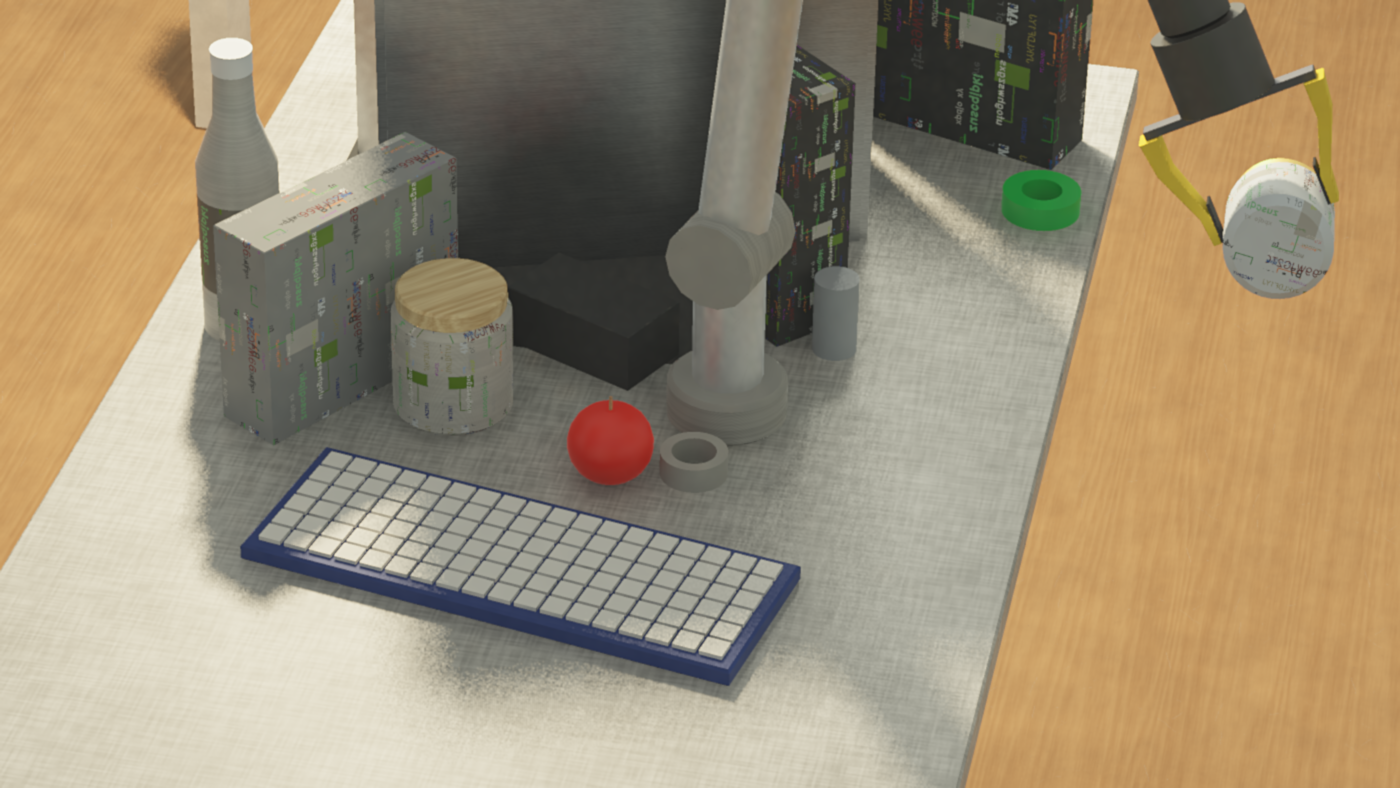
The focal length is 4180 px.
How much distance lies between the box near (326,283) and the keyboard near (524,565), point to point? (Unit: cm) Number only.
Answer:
27
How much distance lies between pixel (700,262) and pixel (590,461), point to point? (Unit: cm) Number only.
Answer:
16
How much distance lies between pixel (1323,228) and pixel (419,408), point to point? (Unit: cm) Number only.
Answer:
68
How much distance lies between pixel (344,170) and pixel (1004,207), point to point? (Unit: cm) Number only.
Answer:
56
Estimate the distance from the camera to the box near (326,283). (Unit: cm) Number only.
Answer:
293
